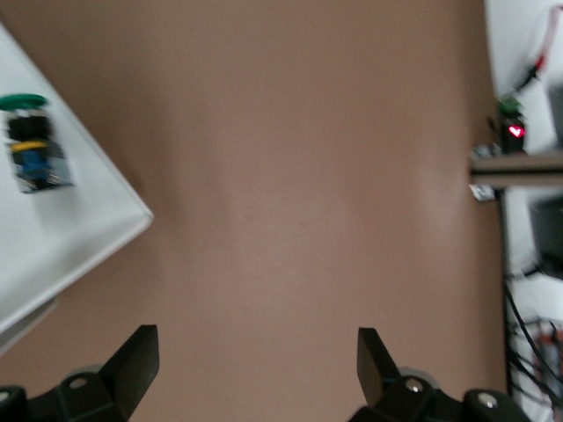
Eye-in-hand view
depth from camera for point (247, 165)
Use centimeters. around 42.1 cm
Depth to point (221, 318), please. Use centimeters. around 43.0 cm
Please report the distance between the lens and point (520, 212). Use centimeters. around 52.0 cm
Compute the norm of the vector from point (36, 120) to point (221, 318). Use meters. around 0.289 m
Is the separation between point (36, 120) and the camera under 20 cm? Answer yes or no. no
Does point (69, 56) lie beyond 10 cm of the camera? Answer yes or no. yes
